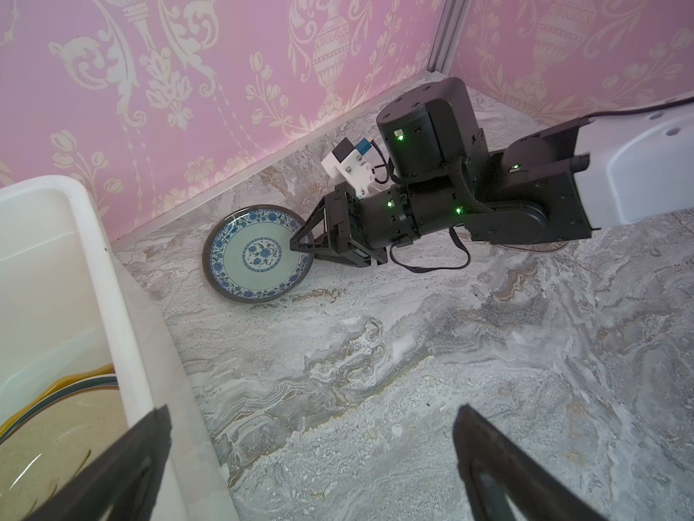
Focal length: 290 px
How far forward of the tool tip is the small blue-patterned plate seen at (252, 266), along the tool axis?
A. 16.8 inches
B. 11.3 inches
B

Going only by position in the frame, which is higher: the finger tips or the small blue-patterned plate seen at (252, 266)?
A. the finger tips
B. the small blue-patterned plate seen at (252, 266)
B

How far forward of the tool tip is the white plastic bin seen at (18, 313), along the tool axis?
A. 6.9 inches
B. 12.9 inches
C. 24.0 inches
A

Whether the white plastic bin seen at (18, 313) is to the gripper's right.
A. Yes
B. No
B

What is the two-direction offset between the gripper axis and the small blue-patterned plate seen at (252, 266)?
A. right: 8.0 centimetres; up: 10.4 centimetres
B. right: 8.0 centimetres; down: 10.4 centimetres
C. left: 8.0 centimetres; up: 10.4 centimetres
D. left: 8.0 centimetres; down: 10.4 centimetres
D

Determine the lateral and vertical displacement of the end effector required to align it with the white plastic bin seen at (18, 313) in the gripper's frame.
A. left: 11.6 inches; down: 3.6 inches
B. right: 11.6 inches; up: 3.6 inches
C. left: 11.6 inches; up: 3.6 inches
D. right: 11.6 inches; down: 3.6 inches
A

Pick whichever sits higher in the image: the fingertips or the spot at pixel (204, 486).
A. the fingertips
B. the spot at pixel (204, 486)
A

